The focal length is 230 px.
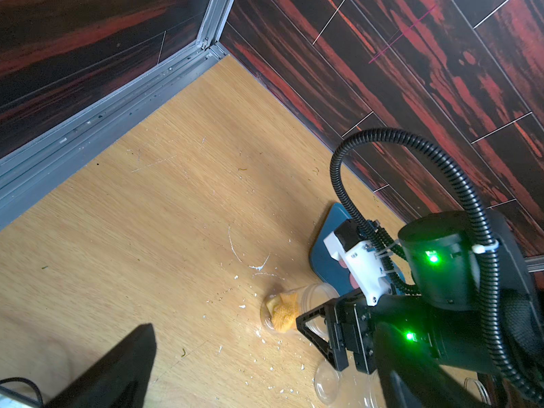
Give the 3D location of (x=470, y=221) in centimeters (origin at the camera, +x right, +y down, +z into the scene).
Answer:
(12.9, 1.1, 15.5)

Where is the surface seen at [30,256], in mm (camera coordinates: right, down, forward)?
(-289, 58, 257)

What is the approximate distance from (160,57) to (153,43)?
0.050 metres

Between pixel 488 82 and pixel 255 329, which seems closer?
pixel 255 329

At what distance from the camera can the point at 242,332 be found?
36.5 cm

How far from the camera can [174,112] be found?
1.483ft

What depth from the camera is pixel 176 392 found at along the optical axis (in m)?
0.288

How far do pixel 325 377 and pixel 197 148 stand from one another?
470 mm

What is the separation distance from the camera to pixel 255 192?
49.0 centimetres

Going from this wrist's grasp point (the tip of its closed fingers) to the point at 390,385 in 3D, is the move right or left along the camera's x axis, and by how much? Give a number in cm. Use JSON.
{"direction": "right", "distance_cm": 4.8}

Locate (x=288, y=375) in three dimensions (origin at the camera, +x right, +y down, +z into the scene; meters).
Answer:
(0.026, 0.268, 0.381)

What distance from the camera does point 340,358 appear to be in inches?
9.24

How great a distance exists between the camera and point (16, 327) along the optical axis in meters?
0.231

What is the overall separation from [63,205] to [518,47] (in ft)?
2.729

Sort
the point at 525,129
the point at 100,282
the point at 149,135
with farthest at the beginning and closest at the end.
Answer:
the point at 525,129
the point at 149,135
the point at 100,282

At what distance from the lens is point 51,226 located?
0.278 metres

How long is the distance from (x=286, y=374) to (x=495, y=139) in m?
0.702

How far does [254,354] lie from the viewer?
36.2 centimetres

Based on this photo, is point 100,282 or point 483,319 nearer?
point 483,319

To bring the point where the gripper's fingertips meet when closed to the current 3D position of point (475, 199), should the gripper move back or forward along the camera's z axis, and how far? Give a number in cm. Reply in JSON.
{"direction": "forward", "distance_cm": 5.6}

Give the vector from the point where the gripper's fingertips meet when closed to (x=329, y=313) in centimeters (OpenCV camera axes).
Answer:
(6.7, 6.0, 15.6)

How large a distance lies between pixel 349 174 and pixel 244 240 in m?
0.444

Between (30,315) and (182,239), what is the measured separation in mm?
186

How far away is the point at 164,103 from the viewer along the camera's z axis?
0.446 metres

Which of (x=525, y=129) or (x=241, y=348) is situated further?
(x=525, y=129)

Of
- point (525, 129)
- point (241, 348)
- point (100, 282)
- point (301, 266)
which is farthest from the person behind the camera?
point (525, 129)

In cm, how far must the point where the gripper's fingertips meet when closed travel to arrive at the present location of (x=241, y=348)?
30.9
